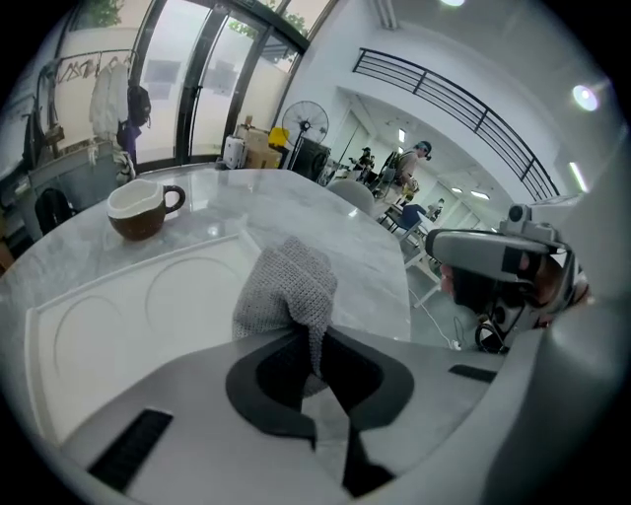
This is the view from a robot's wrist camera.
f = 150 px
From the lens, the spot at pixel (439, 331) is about 1350 mm away.
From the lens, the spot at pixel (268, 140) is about 2377 mm away.
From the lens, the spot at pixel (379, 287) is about 318 mm away.
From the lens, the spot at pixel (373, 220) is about 638 mm away.
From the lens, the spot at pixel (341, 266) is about 318 mm away.
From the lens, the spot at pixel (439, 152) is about 2764 mm away.
